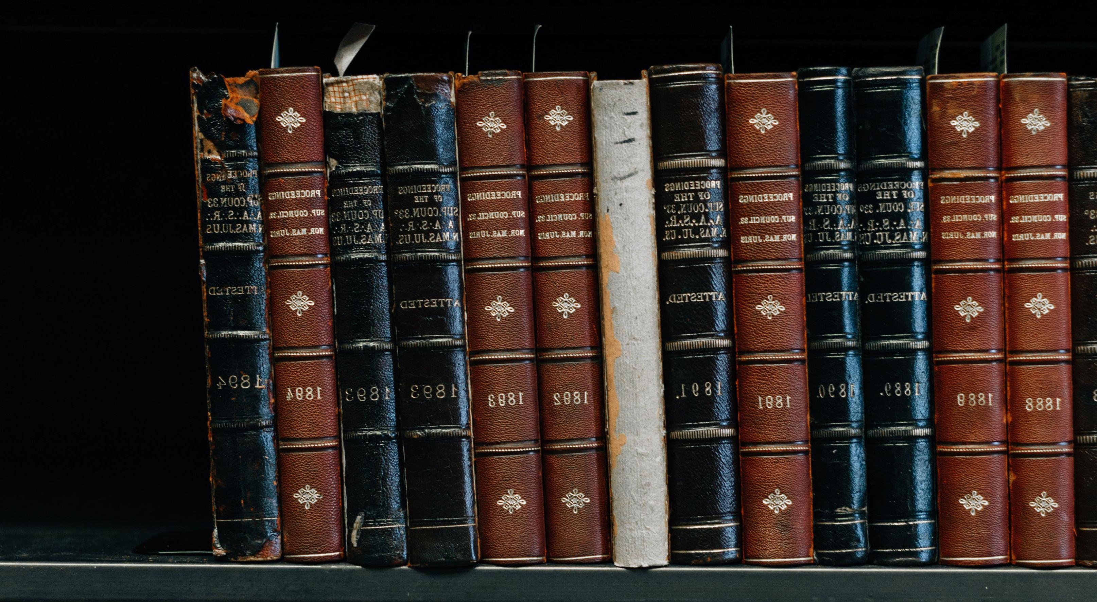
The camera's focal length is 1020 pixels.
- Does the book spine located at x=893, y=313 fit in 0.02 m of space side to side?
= nope
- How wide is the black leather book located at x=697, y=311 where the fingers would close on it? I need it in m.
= 0.03
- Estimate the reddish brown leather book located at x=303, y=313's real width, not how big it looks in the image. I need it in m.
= 0.03
